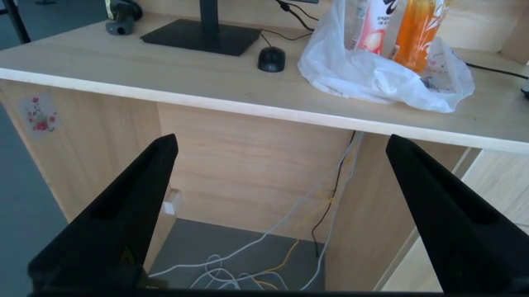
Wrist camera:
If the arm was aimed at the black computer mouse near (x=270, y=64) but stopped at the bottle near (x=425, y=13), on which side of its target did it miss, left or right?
right
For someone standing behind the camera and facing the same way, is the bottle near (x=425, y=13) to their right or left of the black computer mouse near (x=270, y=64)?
right
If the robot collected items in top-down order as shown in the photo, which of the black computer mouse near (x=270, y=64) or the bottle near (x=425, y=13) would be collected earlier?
the bottle
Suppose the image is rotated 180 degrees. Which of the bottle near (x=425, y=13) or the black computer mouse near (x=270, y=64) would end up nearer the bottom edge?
the bottle
